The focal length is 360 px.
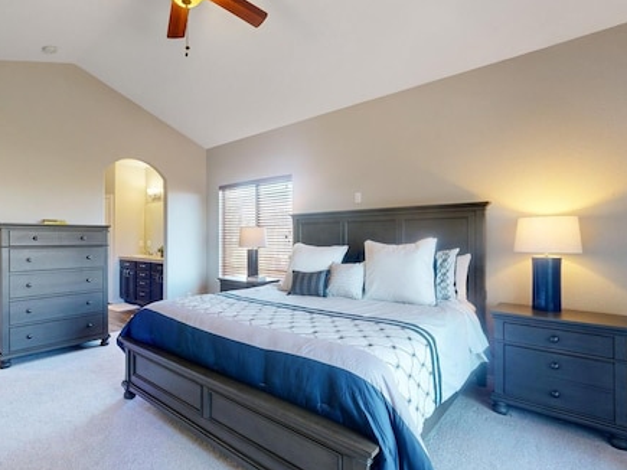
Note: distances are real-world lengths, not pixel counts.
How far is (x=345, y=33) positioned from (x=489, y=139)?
4.83ft

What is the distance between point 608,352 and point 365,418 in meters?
1.80

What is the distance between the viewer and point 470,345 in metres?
2.60

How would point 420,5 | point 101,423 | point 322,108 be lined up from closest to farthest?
point 101,423 → point 420,5 → point 322,108

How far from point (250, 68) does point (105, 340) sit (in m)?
3.37

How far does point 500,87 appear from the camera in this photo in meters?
3.21

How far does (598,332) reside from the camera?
2.46 metres

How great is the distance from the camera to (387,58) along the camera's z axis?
326cm

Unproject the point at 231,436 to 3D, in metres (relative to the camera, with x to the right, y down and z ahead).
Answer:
(-0.45, 1.07, 1.88)

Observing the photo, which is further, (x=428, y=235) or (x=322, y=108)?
(x=322, y=108)

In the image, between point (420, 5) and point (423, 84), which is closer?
point (420, 5)

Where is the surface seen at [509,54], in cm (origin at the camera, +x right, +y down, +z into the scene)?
(150, -142, 313)

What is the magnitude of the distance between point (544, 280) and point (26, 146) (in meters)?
4.86

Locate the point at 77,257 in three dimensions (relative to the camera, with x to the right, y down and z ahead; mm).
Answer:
(-2531, 240, 3535)

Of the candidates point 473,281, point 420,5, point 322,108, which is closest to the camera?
point 420,5

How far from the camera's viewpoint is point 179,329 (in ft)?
7.30

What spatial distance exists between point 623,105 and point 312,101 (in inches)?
96.9

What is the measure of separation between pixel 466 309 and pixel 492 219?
2.87ft

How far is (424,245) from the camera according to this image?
2.99 m

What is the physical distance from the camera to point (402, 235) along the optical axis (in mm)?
3539

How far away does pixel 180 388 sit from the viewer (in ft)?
7.04

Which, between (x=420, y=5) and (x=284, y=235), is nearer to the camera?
(x=420, y=5)

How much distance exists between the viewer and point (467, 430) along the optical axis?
97.5 inches
